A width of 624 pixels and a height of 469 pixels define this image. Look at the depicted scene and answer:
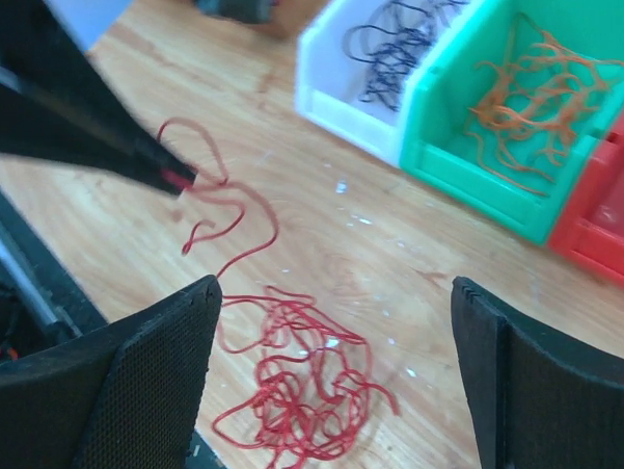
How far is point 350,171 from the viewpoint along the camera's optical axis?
39.3 centimetres

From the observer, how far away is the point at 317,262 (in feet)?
1.216

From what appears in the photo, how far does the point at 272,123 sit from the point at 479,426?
38.5 cm

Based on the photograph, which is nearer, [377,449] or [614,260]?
[614,260]

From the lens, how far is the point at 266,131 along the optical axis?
17.81 inches

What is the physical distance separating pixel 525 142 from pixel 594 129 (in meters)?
0.092

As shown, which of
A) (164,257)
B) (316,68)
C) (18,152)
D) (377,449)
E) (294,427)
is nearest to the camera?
(18,152)

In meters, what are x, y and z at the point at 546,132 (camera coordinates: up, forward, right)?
(0.079, 0.326, 0.181)

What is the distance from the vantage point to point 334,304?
35.0cm

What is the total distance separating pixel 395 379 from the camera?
0.310 metres

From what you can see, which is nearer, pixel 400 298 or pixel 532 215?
pixel 532 215

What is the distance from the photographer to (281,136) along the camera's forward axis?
442 mm

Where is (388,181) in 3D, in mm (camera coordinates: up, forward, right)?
(45, 373, 66)

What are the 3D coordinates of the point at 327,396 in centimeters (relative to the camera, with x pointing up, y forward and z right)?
(-11.7, 32.3, 1.2)

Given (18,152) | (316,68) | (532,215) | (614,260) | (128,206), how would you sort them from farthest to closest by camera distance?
1. (128,206)
2. (316,68)
3. (532,215)
4. (614,260)
5. (18,152)

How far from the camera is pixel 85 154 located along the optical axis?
0.144 m

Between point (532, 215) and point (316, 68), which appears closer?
point (532, 215)

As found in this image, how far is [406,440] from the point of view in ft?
0.957

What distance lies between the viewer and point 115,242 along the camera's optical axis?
1.563 feet

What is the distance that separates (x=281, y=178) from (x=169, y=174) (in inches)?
9.88

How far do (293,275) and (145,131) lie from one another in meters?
0.231

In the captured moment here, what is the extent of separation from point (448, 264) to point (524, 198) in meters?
0.077

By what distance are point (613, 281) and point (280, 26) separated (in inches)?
15.68
